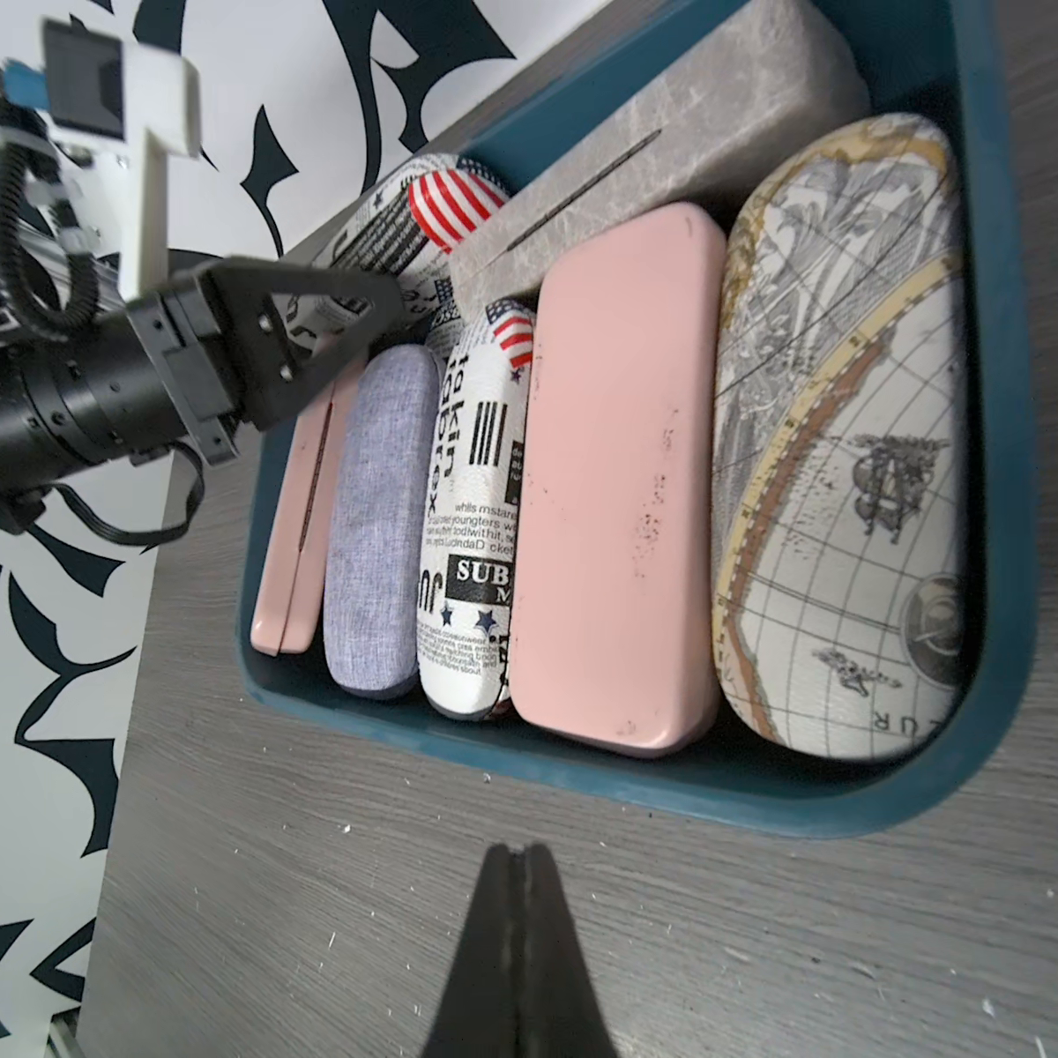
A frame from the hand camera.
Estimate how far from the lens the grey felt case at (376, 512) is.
Maybe 10.9 in.
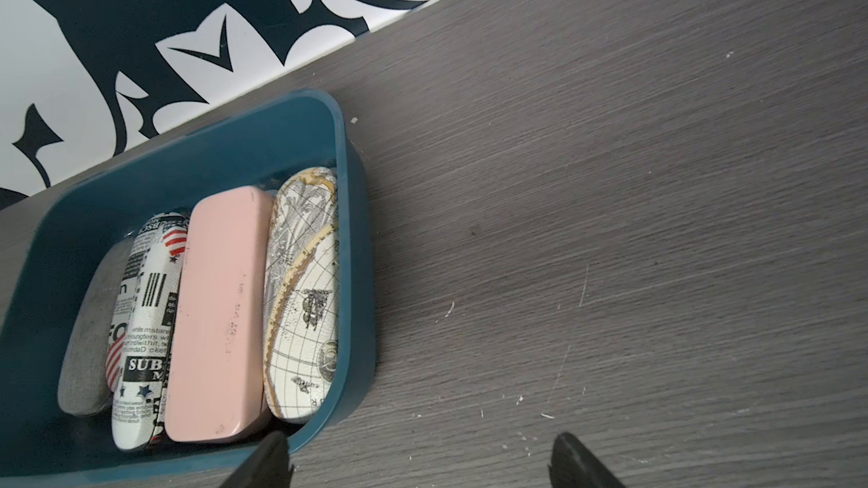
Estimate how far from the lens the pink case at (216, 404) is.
Maybe 8.5 in.
